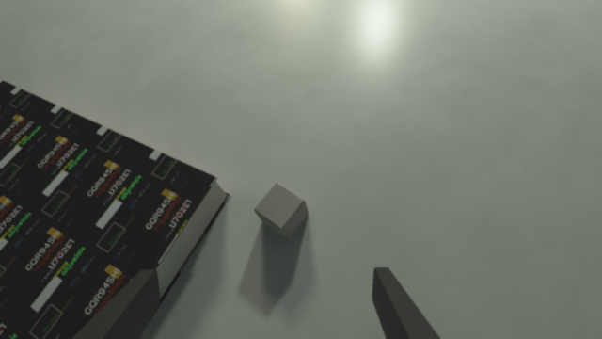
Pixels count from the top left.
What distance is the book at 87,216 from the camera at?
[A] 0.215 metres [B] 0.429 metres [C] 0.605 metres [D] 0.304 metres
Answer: [A]
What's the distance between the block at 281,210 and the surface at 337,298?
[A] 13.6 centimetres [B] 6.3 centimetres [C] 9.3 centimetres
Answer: [B]
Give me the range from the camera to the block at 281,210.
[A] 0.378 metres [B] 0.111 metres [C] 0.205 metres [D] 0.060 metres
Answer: [C]
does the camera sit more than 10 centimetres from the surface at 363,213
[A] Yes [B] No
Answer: [A]
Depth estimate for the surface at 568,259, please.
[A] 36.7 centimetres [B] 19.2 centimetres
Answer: [B]
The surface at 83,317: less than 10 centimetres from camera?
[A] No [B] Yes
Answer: [A]
